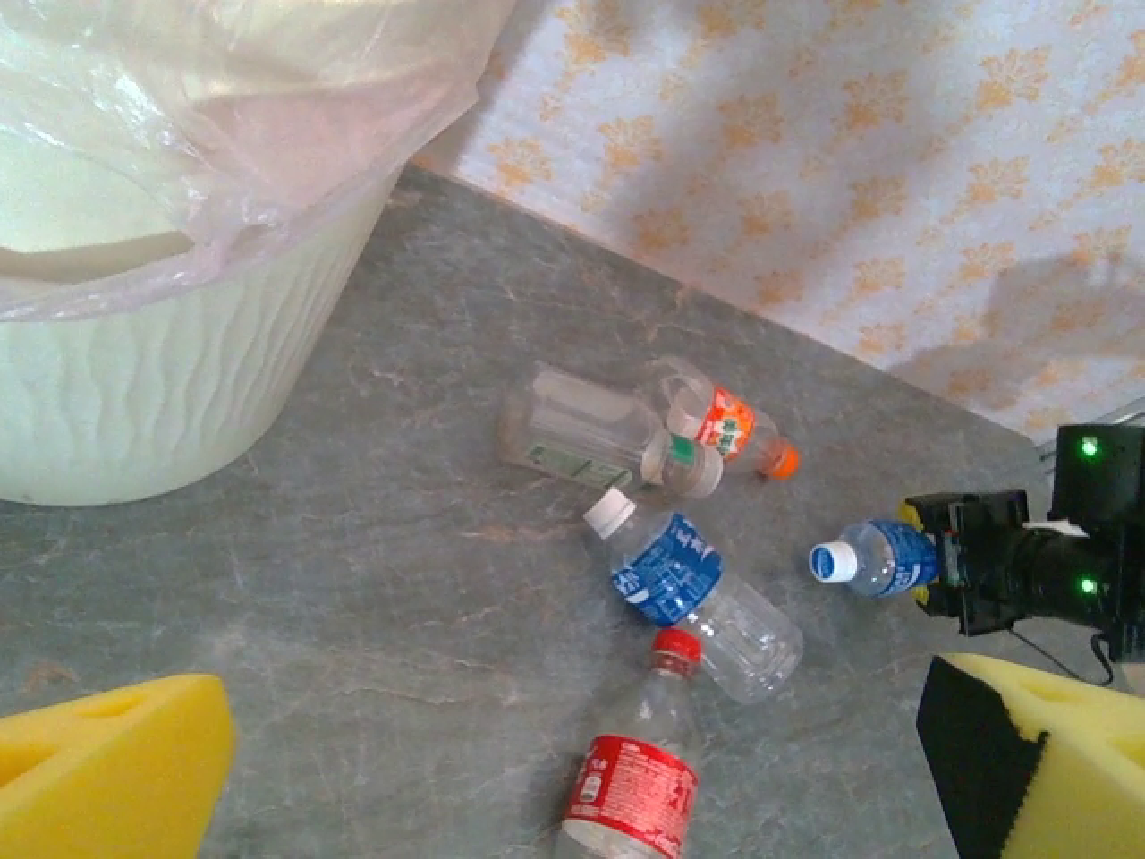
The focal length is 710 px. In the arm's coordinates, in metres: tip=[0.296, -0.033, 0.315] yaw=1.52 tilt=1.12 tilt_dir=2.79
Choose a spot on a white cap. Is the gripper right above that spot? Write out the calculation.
White cap: pixel (614, 509)
Going straight down, the gripper lands at: (236, 830)
Gap right in the picture ≈ 0.179 m
Gap up in the picture ≈ 0.185 m
Picture right, in the arm's axes = (cos(yaw), sin(yaw)) = (cos(1.52), sin(1.52)) = (0.051, 0.999)
Picture up, in the arm's axes = (-sin(yaw), cos(yaw)) = (-0.999, 0.051)
Move = gap right * picture right + gap up * picture up = 0.179 * (0.051, 0.999) + 0.185 * (-0.999, 0.051) = (-0.176, 0.188) m
Target = tip + move = (0.296, -0.033) + (-0.176, 0.188) = (0.120, 0.155) m
Length of the move = sqrt((-0.176)^2 + 0.188^2) = 0.258 m
Lined up (within 0.02 m)? 0.258 >= 0.02, so no
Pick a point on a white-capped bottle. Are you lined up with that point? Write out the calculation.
White-capped bottle: pixel (670, 573)
Going straight down, the gripper lands at: (236, 830)
Gap right in the picture ≈ 0.210 m
Gap up in the picture ≈ 0.144 m
Picture right, in the arm's axes = (cos(yaw), sin(yaw)) = (cos(1.52), sin(1.52)) = (0.051, 0.999)
Picture up, in the arm's axes = (-sin(yaw), cos(yaw)) = (-0.999, 0.051)
Move = gap right * picture right + gap up * picture up = 0.210 * (0.051, 0.999) + 0.144 * (-0.999, 0.051) = (-0.133, 0.217) m
Target = tip + move = (0.296, -0.033) + (-0.133, 0.217) = (0.163, 0.184) m
Length of the move = sqrt((-0.133)^2 + 0.217^2) = 0.255 m
Lined up (within 0.02 m)? 0.255 >= 0.02, so no
